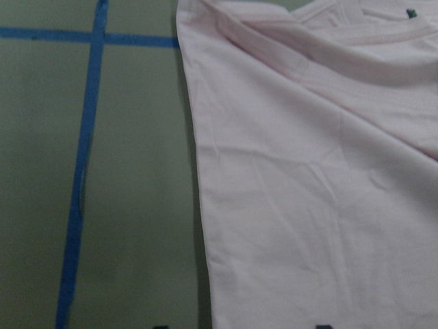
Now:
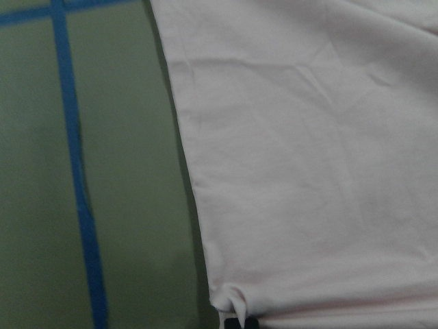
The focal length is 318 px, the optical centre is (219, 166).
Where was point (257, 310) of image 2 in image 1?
out of view
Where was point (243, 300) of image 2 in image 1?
out of view
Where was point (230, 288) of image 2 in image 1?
out of view
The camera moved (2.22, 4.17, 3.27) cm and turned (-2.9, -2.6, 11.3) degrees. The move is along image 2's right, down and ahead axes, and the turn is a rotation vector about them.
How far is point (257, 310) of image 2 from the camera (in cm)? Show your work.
Same point in image 1: out of view, so can't triangulate
Depth ≈ 18.3 cm
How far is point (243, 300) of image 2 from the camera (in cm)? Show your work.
Same point in image 1: out of view, so can't triangulate
Depth ≈ 18.3 cm
